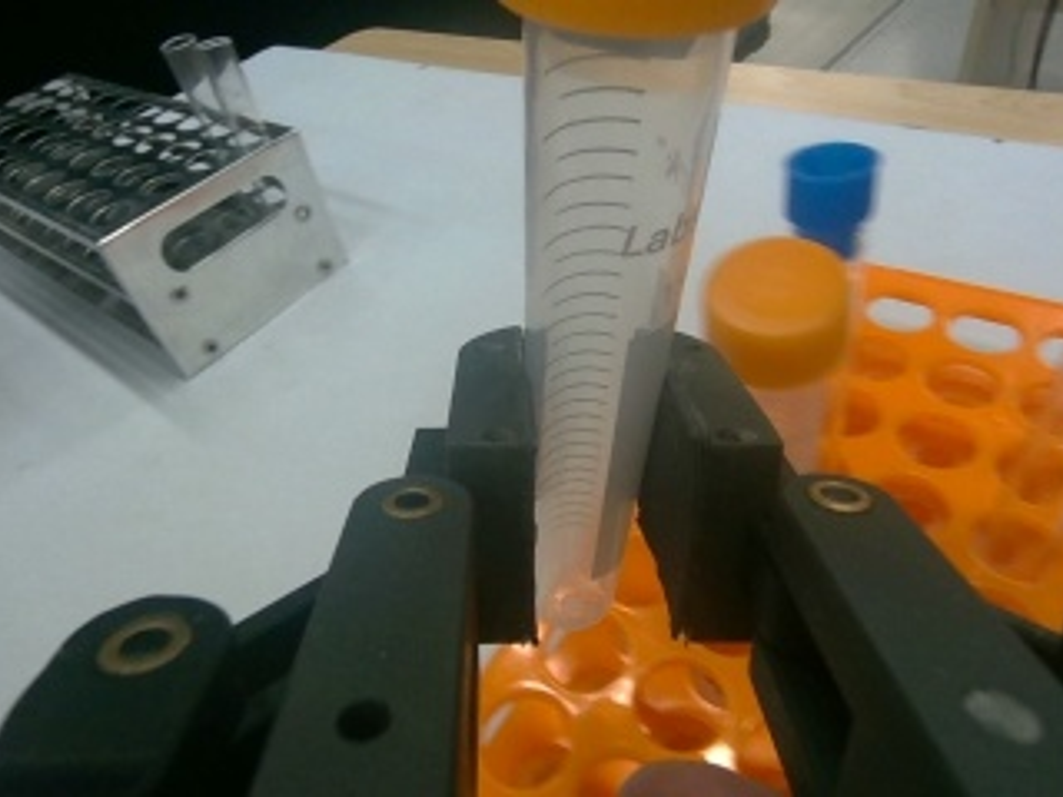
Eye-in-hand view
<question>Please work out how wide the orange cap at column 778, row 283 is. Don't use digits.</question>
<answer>Two centimetres</answer>
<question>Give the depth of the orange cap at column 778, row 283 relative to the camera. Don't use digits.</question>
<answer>Ten centimetres</answer>
